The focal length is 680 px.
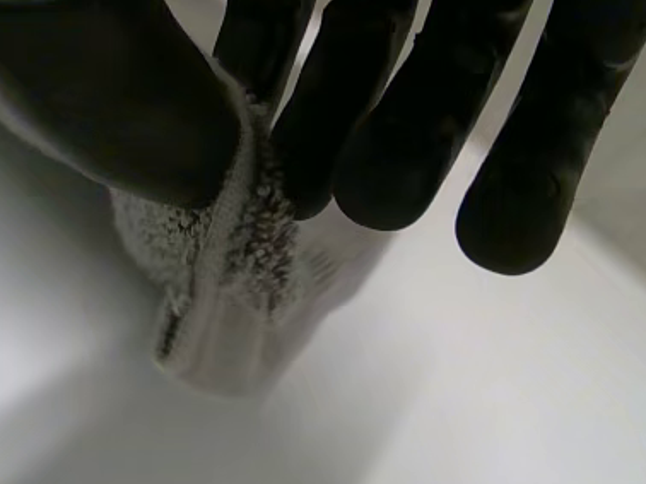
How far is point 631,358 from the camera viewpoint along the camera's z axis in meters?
0.45

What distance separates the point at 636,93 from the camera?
0.55 m

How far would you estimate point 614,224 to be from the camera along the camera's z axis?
59.0 centimetres

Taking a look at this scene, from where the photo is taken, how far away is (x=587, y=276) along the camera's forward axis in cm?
50.6
